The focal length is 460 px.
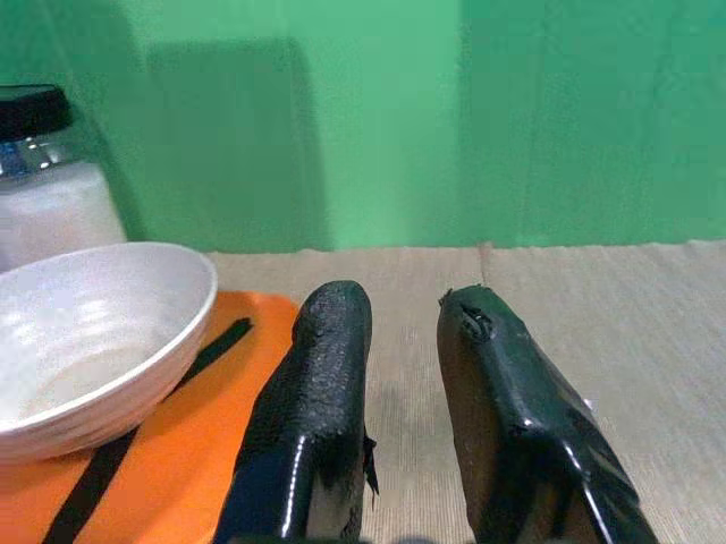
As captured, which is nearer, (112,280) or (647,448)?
(647,448)

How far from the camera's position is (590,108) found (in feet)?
1.14

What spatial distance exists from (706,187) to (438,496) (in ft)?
1.10

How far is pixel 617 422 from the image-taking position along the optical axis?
0.797 ft

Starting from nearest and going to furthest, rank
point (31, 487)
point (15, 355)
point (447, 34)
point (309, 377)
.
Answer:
point (309, 377)
point (31, 487)
point (15, 355)
point (447, 34)

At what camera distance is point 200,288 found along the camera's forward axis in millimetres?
272

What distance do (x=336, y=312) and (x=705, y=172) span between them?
40.3 cm

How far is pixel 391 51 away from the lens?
34.0 cm

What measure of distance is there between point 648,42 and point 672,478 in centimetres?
28.4

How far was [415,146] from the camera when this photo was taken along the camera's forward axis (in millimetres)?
376

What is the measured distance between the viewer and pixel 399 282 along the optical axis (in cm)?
37.3

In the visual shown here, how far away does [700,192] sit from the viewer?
374 mm

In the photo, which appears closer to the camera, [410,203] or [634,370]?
[634,370]

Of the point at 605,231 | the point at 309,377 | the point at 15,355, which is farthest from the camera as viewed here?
the point at 605,231

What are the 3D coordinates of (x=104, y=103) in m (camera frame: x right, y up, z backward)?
(-0.218, 0.140, -0.380)

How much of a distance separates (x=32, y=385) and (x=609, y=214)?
43.1 centimetres

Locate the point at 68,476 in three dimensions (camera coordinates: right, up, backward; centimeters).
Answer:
(-15.1, -10.3, -23.2)

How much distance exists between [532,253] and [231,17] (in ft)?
0.99

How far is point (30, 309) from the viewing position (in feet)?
0.93

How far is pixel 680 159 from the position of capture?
36.2cm

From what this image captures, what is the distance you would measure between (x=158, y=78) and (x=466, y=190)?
0.27 meters

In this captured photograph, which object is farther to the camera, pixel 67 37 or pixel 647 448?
pixel 67 37

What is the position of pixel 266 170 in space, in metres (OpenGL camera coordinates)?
(-0.088, 0.088, -0.397)
